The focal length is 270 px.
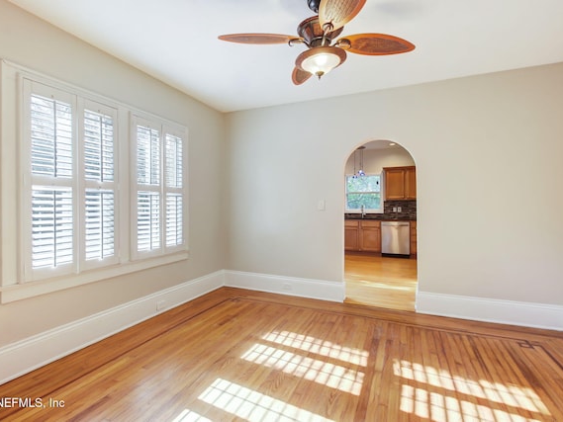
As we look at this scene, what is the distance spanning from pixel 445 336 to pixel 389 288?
1.55 meters

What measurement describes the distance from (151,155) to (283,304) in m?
2.48

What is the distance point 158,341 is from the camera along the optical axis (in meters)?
2.56

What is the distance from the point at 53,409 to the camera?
65.6 inches

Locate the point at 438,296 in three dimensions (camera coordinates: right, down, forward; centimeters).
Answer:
(187, 103, 332)

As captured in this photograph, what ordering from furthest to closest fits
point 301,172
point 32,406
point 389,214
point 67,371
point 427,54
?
point 389,214
point 301,172
point 427,54
point 67,371
point 32,406

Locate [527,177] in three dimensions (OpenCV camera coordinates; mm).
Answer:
(2652, -362, 3045)

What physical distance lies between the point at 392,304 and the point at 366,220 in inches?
144

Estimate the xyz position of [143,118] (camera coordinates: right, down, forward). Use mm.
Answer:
(-1539, -1035, 2987)

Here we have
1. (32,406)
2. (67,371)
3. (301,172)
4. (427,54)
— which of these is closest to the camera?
(32,406)

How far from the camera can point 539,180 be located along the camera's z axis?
9.88ft

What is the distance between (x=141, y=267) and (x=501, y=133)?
425cm

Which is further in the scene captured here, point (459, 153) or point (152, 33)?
point (459, 153)

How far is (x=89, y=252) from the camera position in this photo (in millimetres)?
2441

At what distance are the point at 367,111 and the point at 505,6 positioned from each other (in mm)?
1657

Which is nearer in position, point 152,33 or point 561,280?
point 152,33

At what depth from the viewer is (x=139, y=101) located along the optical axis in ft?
9.71

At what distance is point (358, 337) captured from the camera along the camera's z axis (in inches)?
108

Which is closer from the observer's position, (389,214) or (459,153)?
(459,153)

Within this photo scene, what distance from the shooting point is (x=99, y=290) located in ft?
8.41

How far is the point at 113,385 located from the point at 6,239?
1314mm

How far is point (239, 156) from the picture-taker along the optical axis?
172 inches

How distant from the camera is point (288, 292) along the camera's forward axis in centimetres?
405
